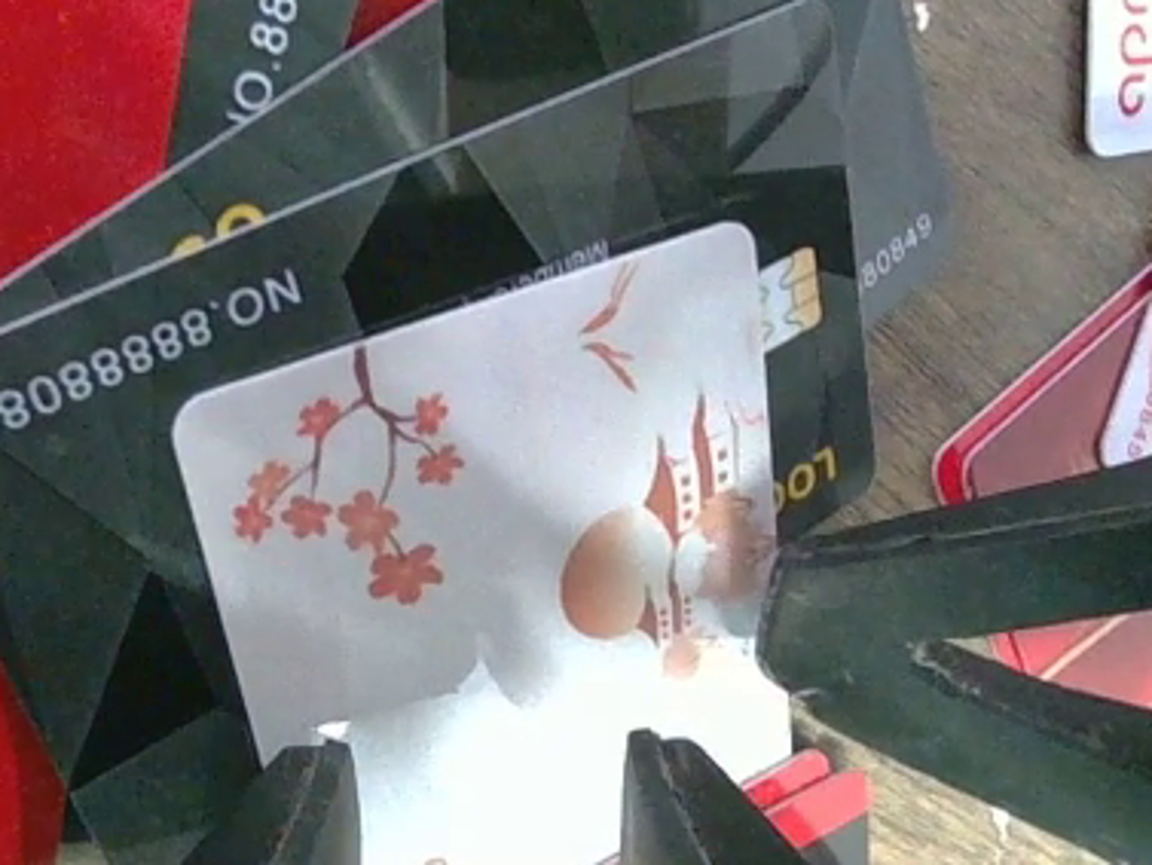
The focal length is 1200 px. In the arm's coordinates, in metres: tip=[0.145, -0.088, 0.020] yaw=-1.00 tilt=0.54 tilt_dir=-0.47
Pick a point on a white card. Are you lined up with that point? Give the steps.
White card: pixel (484, 524)
Going straight down, the gripper lands at: (434, 752)
Offset right in the image ~ 0.004 m
Offset up in the image ~ 0.020 m
Image right, in the arm's axes = (cos(yaw), sin(yaw)) = (cos(-1.00), sin(-1.00)) = (0.540, -0.841)
Image up, in the arm's axes = (-sin(yaw), cos(yaw)) = (0.841, 0.540)
Move = offset right * image right + offset up * image up = 0.004 * (0.540, -0.841) + 0.020 * (0.841, 0.540) = (0.019, 0.007) m
Goal = tip + move = (0.145, -0.088) + (0.019, 0.007) = (0.164, -0.081) m
Length of the move = sqrt(0.019**2 + 0.007**2) = 0.02025 m
Lined up (within 0.02 m)? 0.02025 >= 0.02, so no
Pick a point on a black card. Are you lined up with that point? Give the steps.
Black card: pixel (29, 447)
Going straight down, the gripper lands at: (434, 752)
Offset right in the image ~ -0.031 m
Offset up in the image ~ 0.031 m
Image right, in the arm's axes = (cos(yaw), sin(yaw)) = (cos(-1.00), sin(-1.00)) = (0.540, -0.841)
Image up, in the arm's axes = (-sin(yaw), cos(yaw)) = (0.841, 0.540)
Move = offset right * image right + offset up * image up = -0.031 * (0.540, -0.841) + 0.031 * (0.841, 0.540) = (0.009, 0.043) m
Goal = tip + move = (0.145, -0.088) + (0.009, 0.043) = (0.154, -0.045) m
Length of the move = sqrt(0.009**2 + 0.043**2) = 0.044 m
Lined up (within 0.02 m)? 0.044 >= 0.02, so no
